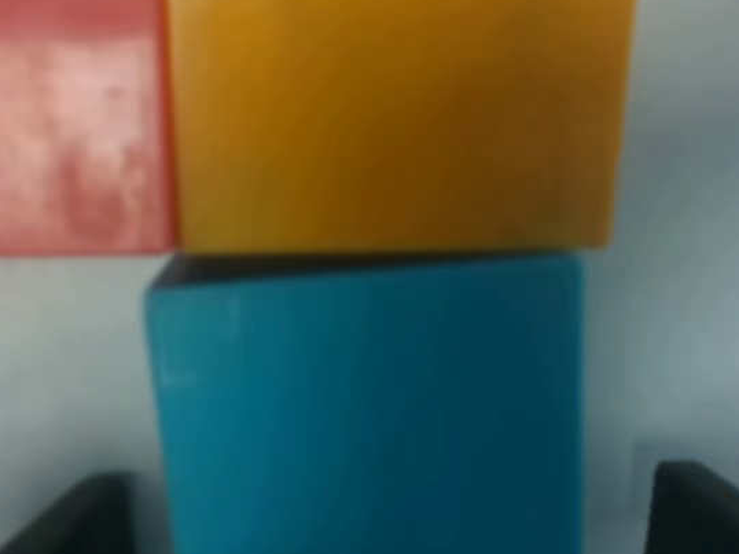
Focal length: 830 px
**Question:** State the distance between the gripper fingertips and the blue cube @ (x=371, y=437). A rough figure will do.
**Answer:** 3 centimetres

